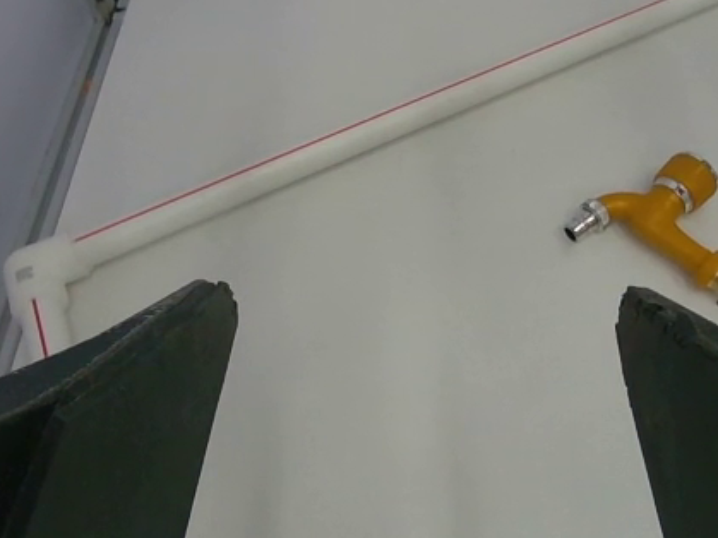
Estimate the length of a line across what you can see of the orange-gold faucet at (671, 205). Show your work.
Real span: about 7.2 cm
Edges: (654, 249), (692, 155)
Span in the image = sqrt((692 - 654)^2 + (249 - 155)^2) = 101 px
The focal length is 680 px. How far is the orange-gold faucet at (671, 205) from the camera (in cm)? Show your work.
Distance from the camera = focal length * real span / span in the image = 680 * 7.2 / 101 = 48.5 cm
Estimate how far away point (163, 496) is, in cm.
11.2
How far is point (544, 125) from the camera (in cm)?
53.5
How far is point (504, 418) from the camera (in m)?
0.396
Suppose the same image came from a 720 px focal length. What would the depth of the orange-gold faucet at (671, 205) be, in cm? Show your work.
Distance from the camera = focal length * real span / span in the image = 720 * 7.2 / 101 = 51.3 cm
